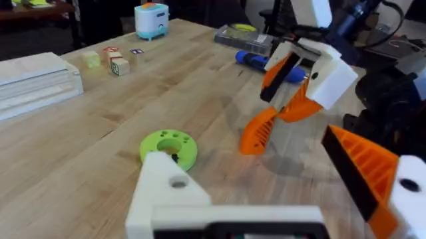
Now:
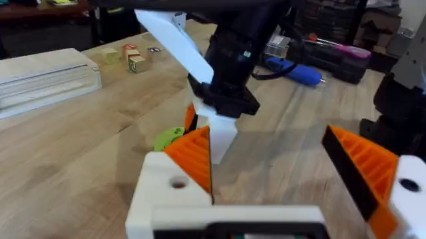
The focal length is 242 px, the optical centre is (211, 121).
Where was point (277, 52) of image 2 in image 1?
[261, 50]
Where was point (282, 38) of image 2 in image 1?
[266, 37]
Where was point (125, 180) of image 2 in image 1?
[110, 186]
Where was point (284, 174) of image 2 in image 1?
[272, 172]
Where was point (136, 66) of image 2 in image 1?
[119, 69]
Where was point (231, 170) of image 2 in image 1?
[220, 171]
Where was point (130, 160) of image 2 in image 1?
[115, 166]
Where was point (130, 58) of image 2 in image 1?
[112, 60]
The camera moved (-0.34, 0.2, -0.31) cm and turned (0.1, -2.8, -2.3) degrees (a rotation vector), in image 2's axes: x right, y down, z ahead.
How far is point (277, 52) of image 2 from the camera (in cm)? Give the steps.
Match in image 1: (261, 50)
Lens distortion: small
Corrected for the turn = (261, 50) rotated by (-0.1, 2.8, 2.3) degrees = (276, 52)
Parallax in x = 276 − 277 = -1 px, too small to triangulate
Depth by eye ≈ 81.1 cm
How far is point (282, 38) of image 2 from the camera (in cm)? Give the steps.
Match in image 1: (266, 37)
Lens distortion: small
Corrected for the turn = (266, 37) rotated by (-0.1, 2.8, 2.3) degrees = (282, 39)
Parallax in y = 39 − 38 = 1 px, too small to triangulate
Depth by eye ≈ 85.5 cm
